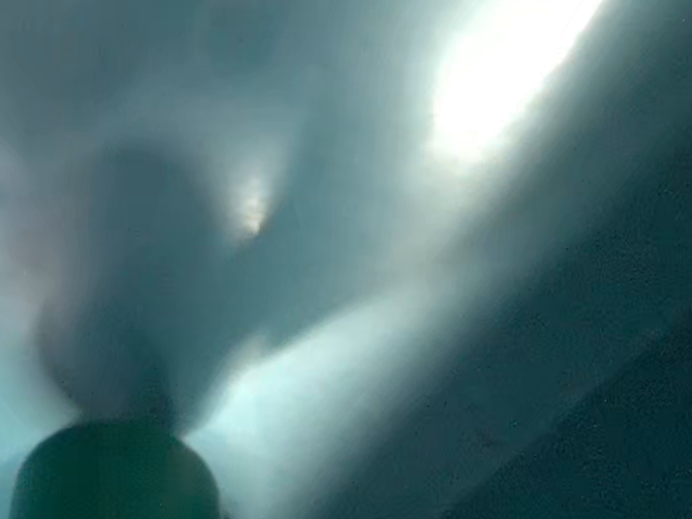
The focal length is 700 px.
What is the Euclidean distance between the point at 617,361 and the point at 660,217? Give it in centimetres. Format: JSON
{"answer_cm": 2.3}
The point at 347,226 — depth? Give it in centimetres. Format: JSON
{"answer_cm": 10.7}
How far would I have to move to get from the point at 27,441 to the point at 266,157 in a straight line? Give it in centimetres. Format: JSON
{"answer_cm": 7.4}
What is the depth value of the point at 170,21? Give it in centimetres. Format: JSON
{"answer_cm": 8.7}
